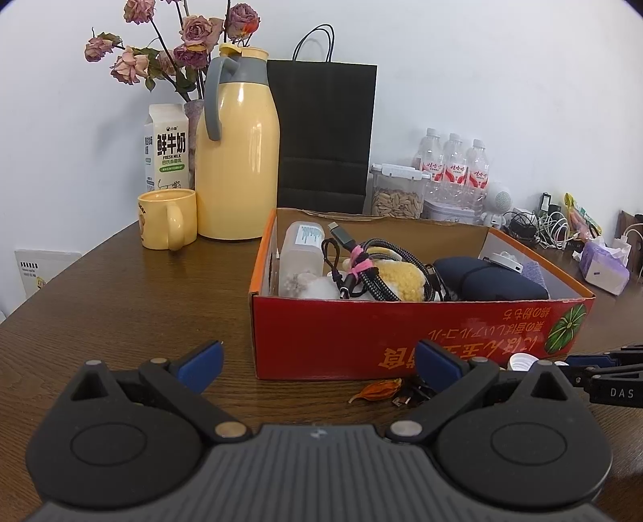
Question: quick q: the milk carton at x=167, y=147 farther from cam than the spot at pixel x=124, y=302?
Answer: yes

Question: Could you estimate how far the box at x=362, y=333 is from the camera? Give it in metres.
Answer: 0.189 m

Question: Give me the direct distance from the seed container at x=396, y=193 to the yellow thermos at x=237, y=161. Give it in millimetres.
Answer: 310 mm

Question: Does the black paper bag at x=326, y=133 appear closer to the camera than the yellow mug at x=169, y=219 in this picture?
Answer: no

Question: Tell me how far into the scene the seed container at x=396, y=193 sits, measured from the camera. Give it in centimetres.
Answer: 56.4 cm

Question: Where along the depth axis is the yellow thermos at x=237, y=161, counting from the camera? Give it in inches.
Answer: 16.3 in

